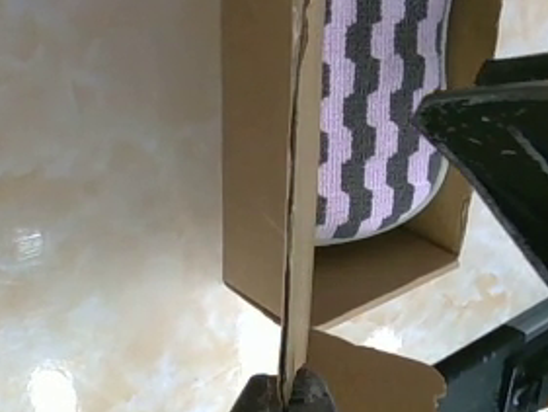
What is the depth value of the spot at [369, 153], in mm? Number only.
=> 297
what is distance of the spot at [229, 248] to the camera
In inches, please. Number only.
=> 12.0
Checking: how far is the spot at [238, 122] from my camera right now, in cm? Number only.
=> 27.7
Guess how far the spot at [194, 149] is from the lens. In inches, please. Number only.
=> 11.1
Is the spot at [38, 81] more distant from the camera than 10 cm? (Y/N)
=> Y
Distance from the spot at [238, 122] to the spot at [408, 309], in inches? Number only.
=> 7.4
